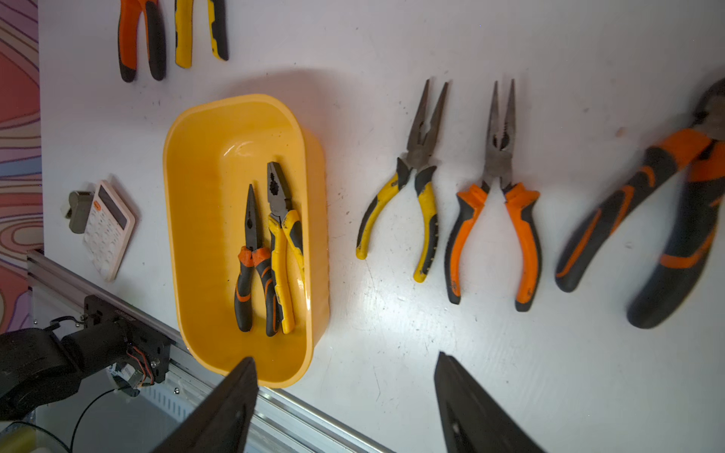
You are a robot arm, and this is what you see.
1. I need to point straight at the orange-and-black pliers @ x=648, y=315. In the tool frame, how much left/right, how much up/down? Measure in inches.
right: 8.1, down: 1.7
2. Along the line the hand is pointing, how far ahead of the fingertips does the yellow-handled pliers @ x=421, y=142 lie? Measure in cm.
17.4
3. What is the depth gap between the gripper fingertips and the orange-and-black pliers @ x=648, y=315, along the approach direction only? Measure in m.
0.073
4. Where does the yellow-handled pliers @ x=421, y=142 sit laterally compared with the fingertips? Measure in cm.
right: 6.0
